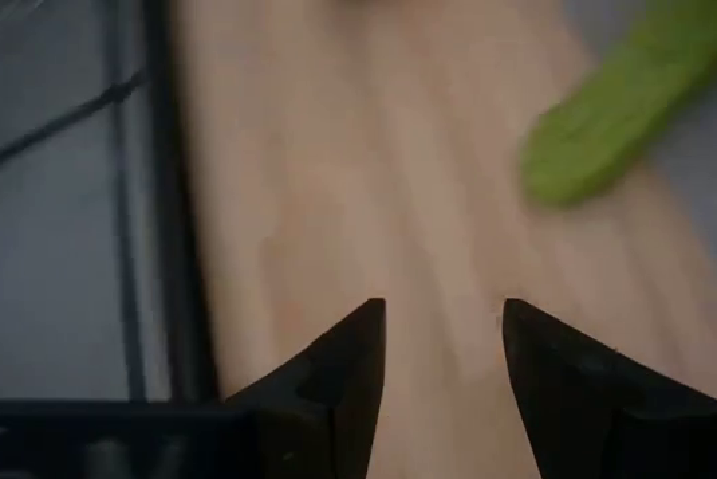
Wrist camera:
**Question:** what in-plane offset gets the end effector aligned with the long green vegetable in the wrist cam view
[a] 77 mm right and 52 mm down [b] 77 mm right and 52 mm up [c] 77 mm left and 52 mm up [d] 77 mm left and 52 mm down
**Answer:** b

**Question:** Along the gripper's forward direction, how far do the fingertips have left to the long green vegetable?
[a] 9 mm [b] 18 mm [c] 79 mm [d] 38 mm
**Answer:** c

